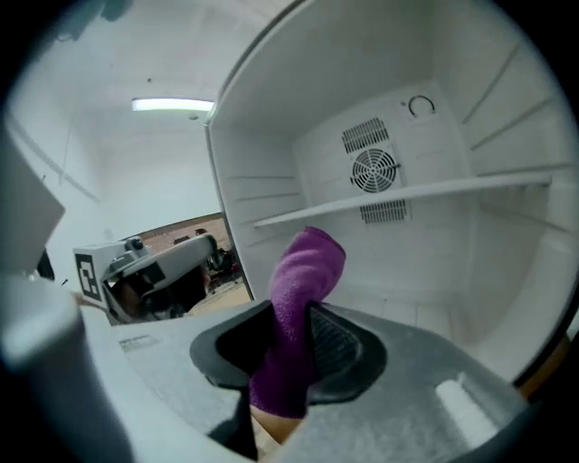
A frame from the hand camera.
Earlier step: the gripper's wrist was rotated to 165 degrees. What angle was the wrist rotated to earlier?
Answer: 165 degrees
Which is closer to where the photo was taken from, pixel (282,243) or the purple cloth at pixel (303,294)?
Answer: The purple cloth at pixel (303,294)
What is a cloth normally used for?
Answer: It is normally used for wiping and cleaning surfaces.
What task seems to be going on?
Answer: The gripper seems to be using a cloth to wipe the inside of a white compartment.
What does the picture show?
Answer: A black gripper holds a purple cloth in front of an open, empty white compartment with a shelf and a fan vent, with a bright room to the left.
